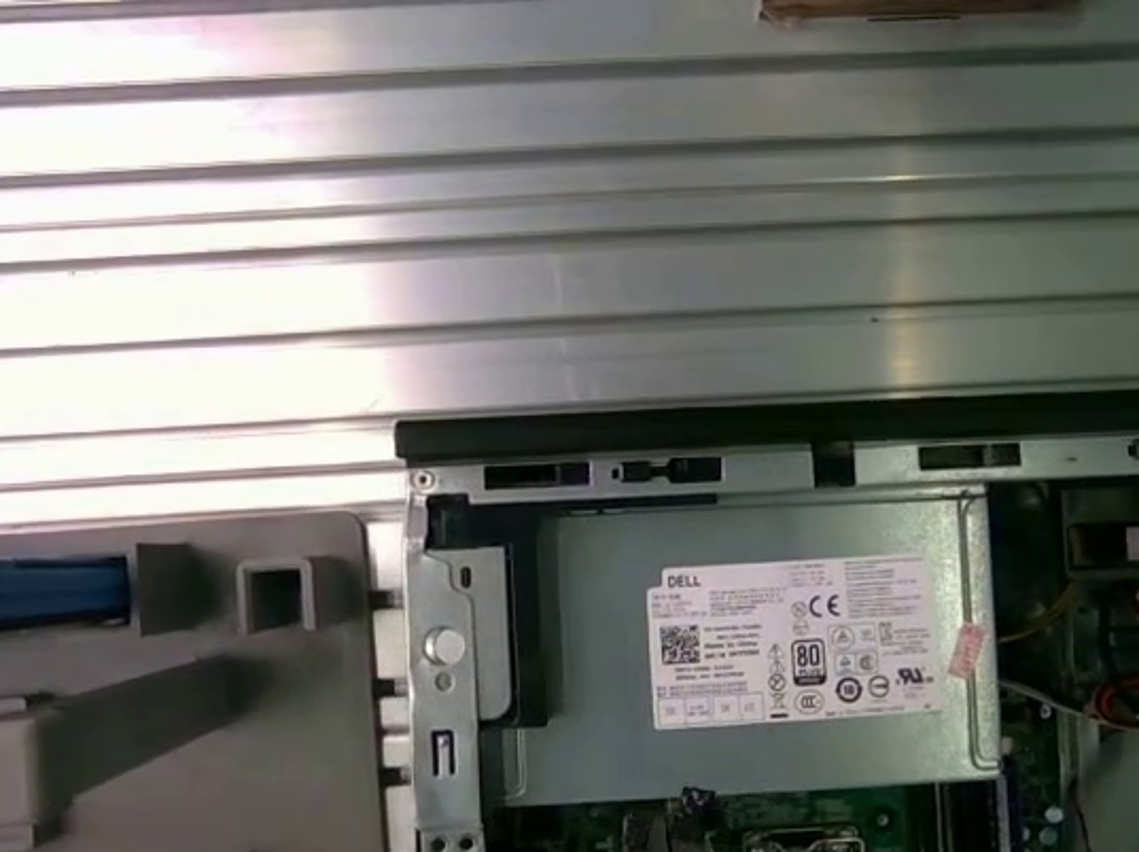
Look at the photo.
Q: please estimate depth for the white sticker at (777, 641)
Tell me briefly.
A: Along the camera's viewing axis, the white sticker at (777, 641) is 222 mm out.
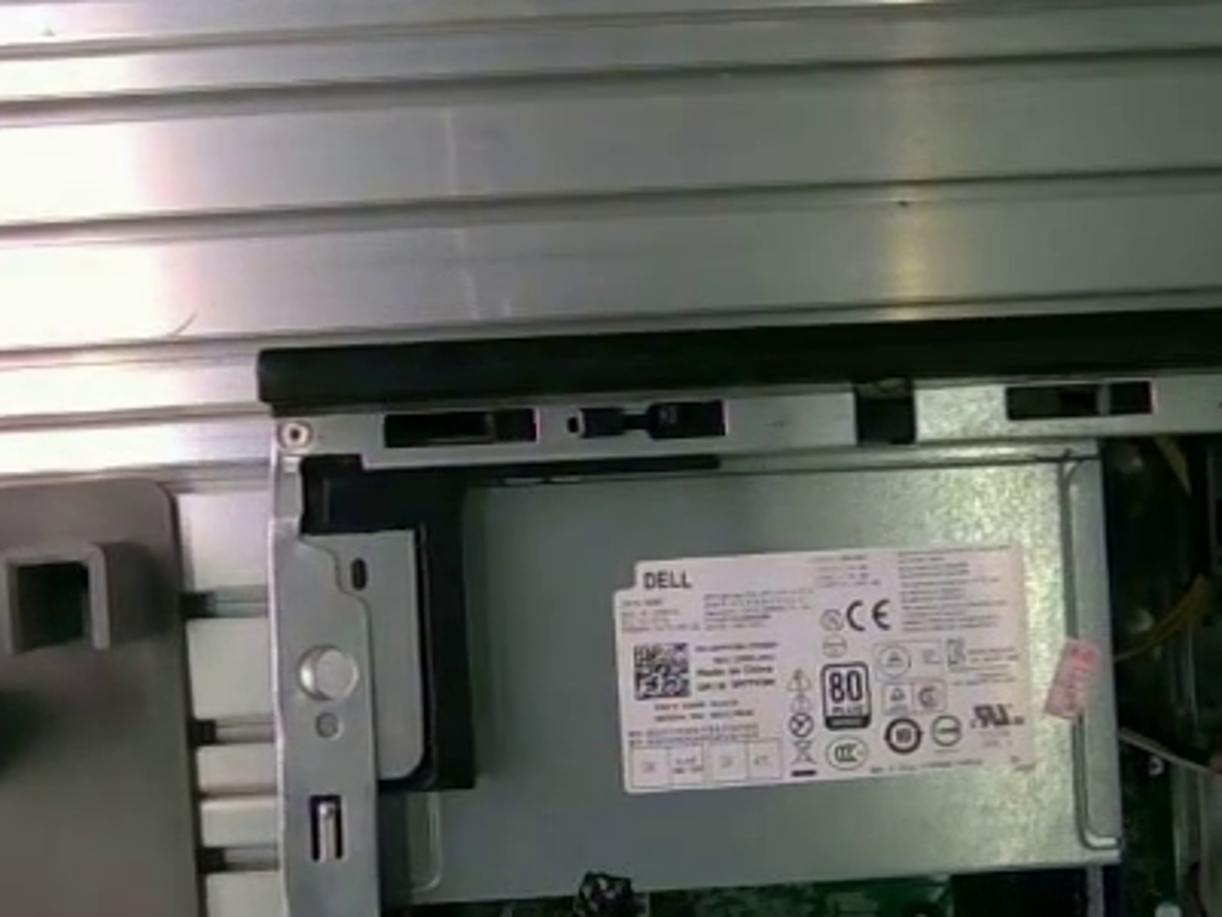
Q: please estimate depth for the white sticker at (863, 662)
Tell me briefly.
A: Along the camera's viewing axis, the white sticker at (863, 662) is 223 mm out.
